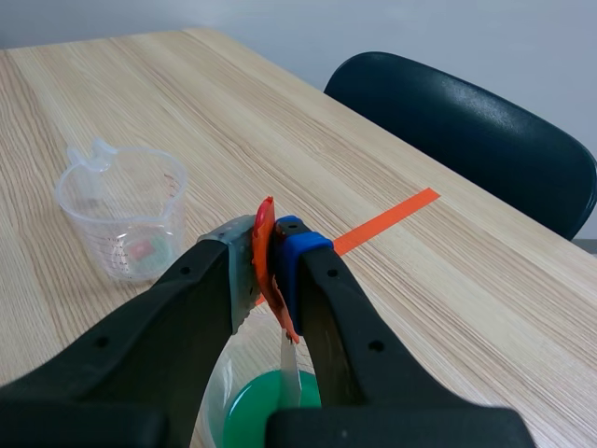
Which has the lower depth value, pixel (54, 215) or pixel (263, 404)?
Pixel (263, 404)
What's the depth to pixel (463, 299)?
Approximately 34.2 cm
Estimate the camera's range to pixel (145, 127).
Approximately 49.2 cm
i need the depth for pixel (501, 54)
Approximately 88.2 cm
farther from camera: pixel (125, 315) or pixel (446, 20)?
Pixel (446, 20)
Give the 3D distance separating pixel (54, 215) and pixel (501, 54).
Approximately 98.5 cm
